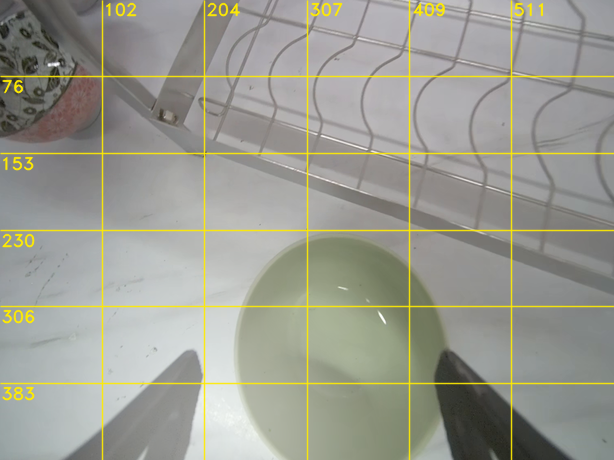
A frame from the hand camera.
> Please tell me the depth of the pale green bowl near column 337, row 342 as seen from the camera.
204 millimetres.
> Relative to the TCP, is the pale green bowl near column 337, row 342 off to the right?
Yes.
